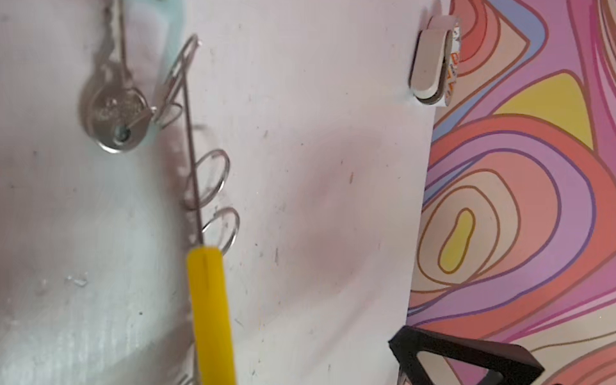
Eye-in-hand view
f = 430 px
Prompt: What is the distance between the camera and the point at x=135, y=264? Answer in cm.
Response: Approx. 13 centimeters.

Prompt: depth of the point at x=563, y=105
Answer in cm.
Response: Approx. 61 centimeters.

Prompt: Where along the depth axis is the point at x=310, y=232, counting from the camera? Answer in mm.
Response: Approx. 256 millimeters.

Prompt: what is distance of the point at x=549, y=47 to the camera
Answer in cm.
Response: Approx. 60 centimeters.

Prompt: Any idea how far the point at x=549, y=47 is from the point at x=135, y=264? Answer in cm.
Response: Approx. 63 centimeters.

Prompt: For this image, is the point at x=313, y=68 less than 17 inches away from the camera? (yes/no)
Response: Yes.

